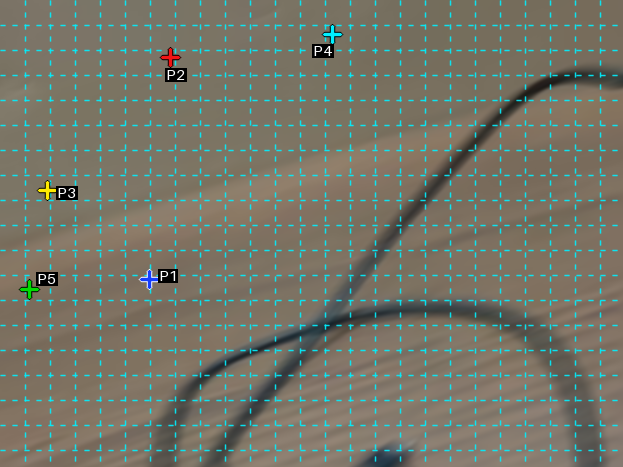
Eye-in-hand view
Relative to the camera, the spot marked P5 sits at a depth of 0.571 m.
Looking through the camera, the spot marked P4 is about 0.606 m away.
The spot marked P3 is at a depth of 0.639 m.
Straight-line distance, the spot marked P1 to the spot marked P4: 0.225 m.
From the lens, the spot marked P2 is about 0.602 m away.
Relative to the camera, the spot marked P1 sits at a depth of 0.541 m.
